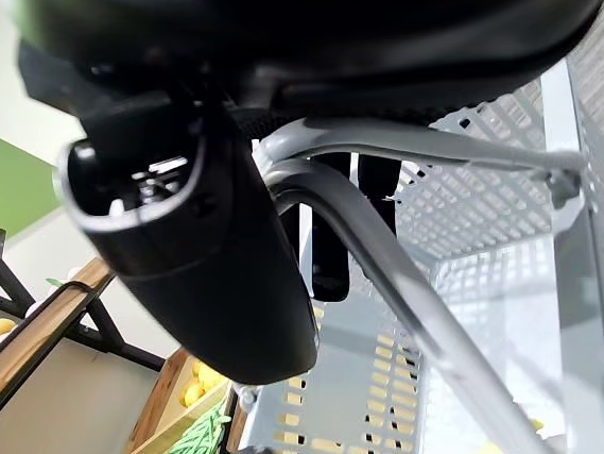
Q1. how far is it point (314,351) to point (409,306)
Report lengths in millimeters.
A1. 31 mm

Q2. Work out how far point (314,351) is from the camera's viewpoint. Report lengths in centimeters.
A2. 9 cm

